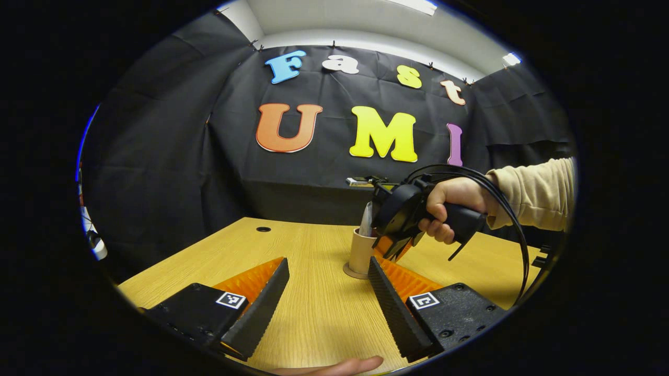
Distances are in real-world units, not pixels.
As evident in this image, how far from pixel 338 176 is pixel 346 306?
22.24 inches

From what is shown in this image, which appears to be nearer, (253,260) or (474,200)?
(474,200)

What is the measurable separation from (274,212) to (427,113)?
101.0 centimetres

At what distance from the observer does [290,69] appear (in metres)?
0.671

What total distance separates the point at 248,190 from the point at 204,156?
288 mm

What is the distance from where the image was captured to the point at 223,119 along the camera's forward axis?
0.591m

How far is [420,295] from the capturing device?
0.223ft

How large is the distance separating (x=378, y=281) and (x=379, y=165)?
2.194ft

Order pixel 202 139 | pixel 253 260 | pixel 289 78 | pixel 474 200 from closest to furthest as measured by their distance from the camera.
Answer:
pixel 474 200 → pixel 253 260 → pixel 202 139 → pixel 289 78

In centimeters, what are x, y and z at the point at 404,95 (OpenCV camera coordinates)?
(42.1, -64.3, 74.7)

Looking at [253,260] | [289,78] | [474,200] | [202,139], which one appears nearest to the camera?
[474,200]

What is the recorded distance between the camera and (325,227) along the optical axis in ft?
2.109

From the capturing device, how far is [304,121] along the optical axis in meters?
0.676

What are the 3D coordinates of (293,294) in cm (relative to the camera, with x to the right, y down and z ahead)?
(-6.3, 18.7, 22.1)

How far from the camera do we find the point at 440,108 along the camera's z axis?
0.744 m

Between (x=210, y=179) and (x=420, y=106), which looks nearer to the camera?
(x=210, y=179)

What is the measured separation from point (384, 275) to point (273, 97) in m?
0.875

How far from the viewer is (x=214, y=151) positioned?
0.593 metres

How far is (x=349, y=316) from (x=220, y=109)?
0.964m

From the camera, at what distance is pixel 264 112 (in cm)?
64.6

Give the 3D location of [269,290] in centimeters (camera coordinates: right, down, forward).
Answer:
(-4.2, 7.5, 9.0)

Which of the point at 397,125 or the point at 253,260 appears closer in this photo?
the point at 253,260

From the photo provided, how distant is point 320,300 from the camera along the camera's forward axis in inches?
8.42
